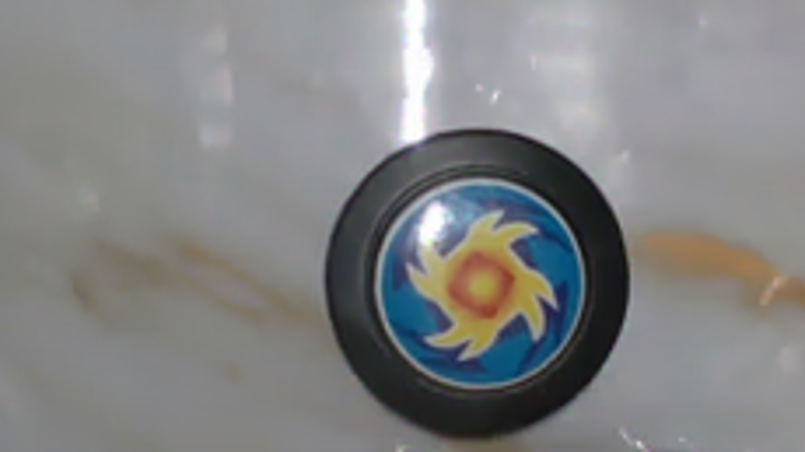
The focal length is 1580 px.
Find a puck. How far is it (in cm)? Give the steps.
Pixel: (477, 261)
Edges: (477, 131), (477, 436)
Apparent size = 436 - 131 = 305 px
Physical size ≈ 7.4 cm
Distance from the camera = focal length * physical size / apparent size = 1580 * 7.4 / 305 = 38.3 cm
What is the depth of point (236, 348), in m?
0.403
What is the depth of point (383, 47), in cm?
40.3
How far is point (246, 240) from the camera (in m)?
0.403
